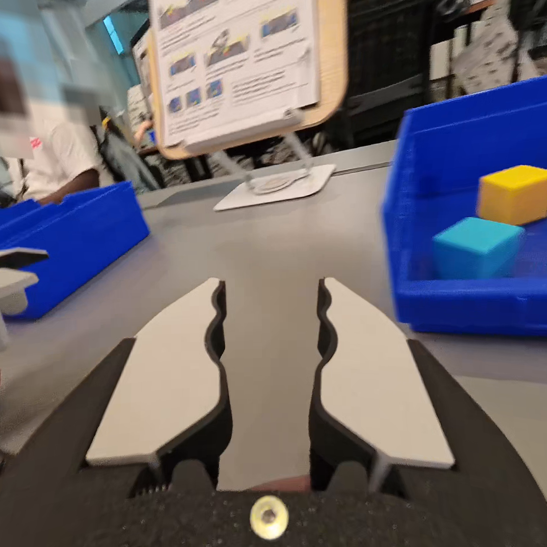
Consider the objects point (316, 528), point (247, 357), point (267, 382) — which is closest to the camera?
point (316, 528)

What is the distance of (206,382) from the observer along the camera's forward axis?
0.246 ft

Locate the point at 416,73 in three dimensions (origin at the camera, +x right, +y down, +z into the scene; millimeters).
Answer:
(725, -998, 1692)

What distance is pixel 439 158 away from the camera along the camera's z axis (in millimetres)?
398

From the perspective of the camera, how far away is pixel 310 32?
466 mm

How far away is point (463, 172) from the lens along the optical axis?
0.396m

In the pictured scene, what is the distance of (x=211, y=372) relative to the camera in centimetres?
7.8

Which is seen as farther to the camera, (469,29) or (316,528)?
(469,29)

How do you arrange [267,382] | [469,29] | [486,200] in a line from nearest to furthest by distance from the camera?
[267,382] → [486,200] → [469,29]

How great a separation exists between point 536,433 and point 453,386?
12.6cm

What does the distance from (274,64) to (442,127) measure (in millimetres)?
261

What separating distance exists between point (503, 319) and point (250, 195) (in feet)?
1.773

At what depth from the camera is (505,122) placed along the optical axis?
1.181ft

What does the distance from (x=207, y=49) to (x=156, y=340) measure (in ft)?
1.910

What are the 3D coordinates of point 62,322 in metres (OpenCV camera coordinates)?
(-0.287, 0.069, 0.411)

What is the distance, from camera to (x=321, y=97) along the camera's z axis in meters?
0.465

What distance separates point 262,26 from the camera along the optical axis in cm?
49.3

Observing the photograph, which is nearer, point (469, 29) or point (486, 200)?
point (486, 200)

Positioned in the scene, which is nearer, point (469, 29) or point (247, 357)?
point (247, 357)

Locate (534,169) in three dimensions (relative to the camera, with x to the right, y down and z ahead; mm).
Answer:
(235, -91, 291)

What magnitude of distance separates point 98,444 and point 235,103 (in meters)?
0.545

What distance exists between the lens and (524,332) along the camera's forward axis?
192mm

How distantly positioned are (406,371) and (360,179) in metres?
0.520
